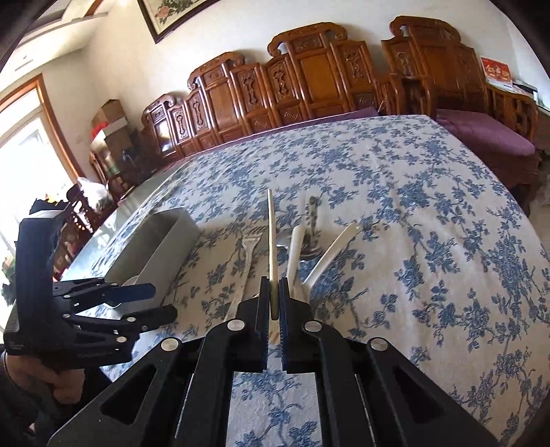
[INFO] sensor-to-surface at (x=255, y=65) distance: 109.3 cm
[INFO] sensor-to-surface at (x=118, y=244) distance: 49.0 cm
[INFO] sensor-to-surface at (x=309, y=87) distance: 107.5 cm
[INFO] sensor-to-surface at (x=337, y=299) distance: 18.9 cm
